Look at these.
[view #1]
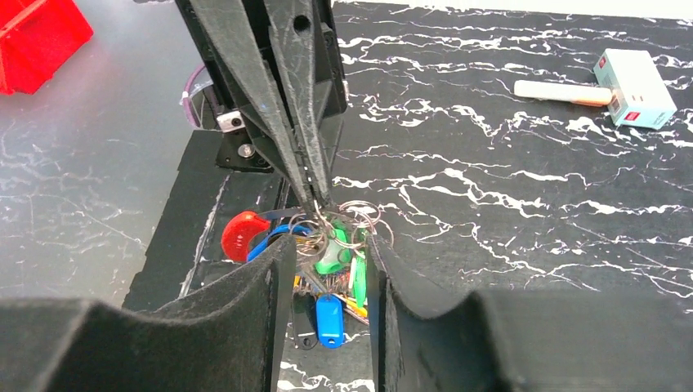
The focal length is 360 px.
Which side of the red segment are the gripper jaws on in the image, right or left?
right
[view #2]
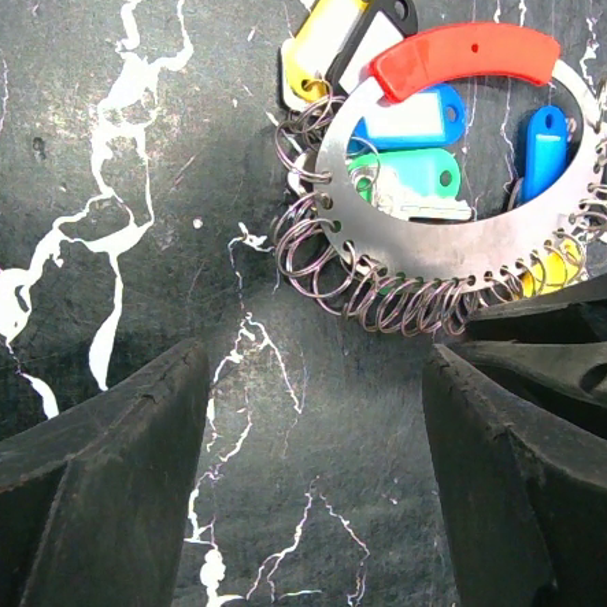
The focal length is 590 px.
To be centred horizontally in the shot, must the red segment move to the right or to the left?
left
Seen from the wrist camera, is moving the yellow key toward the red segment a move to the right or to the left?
right
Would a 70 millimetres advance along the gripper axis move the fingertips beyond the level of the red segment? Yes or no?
no
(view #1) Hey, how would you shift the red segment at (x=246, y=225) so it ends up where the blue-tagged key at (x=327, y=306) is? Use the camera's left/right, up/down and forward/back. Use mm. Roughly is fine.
right 41 millimetres, then down 76 millimetres, then forward 97 millimetres
